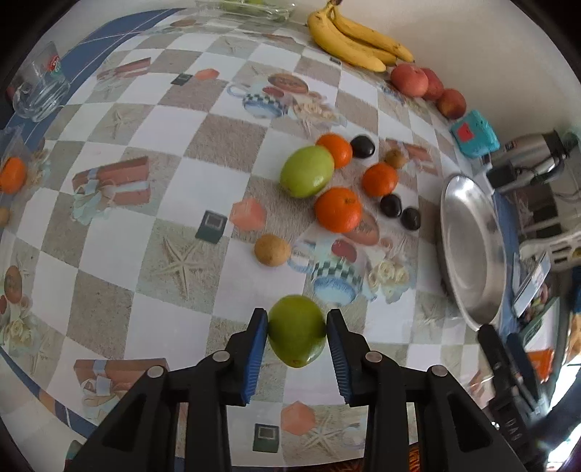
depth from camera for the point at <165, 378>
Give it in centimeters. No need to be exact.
6 centimetres
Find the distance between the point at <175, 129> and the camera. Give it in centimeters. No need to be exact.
17 centimetres
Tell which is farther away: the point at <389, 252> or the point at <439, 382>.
the point at <389, 252>
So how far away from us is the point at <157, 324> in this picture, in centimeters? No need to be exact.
14 centimetres
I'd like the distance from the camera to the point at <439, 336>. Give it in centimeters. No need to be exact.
22 centimetres
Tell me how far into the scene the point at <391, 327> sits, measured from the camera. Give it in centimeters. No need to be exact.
20 centimetres
